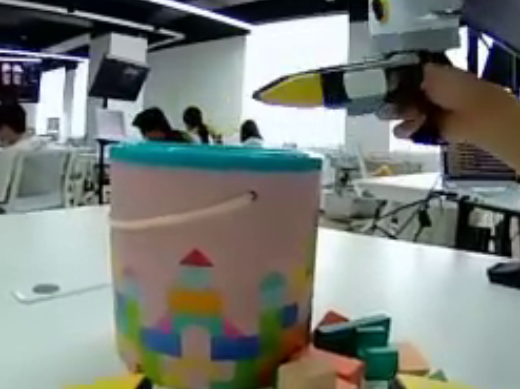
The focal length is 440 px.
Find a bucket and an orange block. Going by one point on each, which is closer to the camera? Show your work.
Bucket: at (213, 223), depth ≈ 32.7 cm
Orange block: at (413, 362), depth ≈ 37.9 cm
Depths: 32.7 < 37.9
Closer: bucket
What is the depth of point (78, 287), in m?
0.57
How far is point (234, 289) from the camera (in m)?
0.34
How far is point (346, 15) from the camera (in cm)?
512.2
